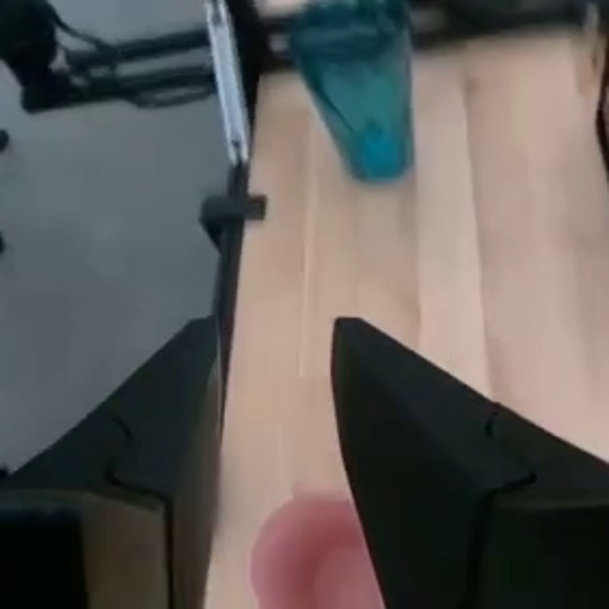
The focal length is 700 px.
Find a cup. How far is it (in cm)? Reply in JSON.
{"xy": [346, 35], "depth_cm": 49.9}
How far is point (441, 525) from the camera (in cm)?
6.8
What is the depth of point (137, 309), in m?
1.548
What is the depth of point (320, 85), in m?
0.536
